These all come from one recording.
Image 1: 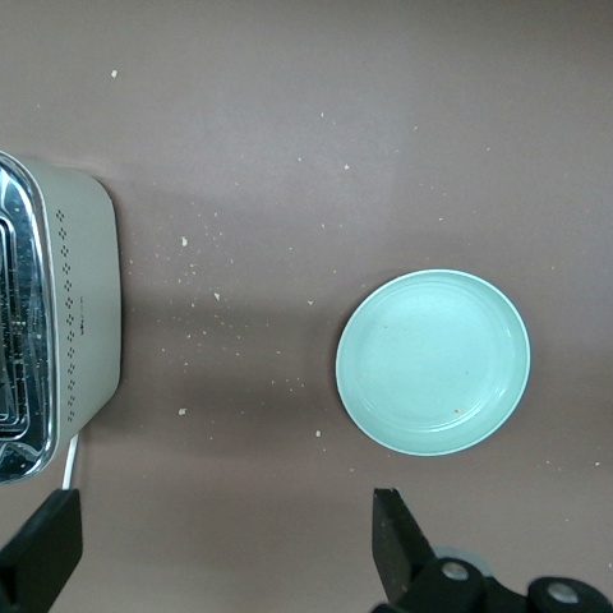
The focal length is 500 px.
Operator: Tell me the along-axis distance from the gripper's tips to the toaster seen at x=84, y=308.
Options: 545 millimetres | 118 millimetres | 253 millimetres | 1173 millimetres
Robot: 253 millimetres
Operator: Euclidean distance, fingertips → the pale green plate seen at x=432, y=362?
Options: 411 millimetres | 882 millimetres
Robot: 411 millimetres
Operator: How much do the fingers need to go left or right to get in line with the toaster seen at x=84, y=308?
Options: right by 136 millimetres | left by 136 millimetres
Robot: left by 136 millimetres
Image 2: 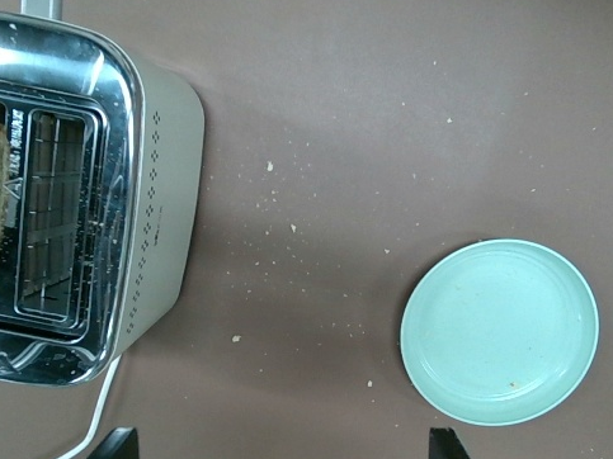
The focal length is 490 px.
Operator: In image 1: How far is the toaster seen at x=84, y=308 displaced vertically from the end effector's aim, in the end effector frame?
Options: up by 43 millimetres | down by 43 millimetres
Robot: up by 43 millimetres
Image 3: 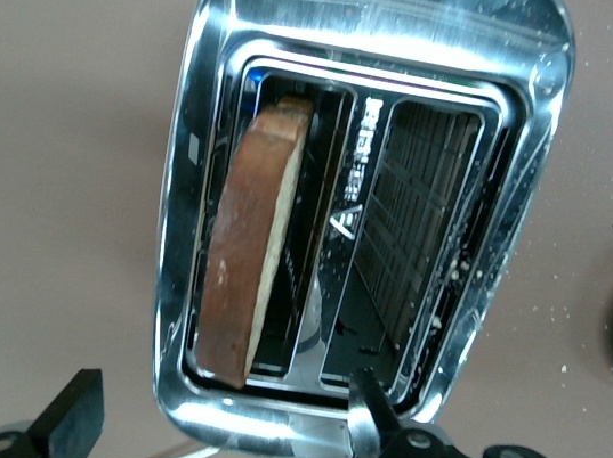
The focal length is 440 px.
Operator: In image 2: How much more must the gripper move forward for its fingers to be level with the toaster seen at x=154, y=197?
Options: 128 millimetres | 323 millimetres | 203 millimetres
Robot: 203 millimetres
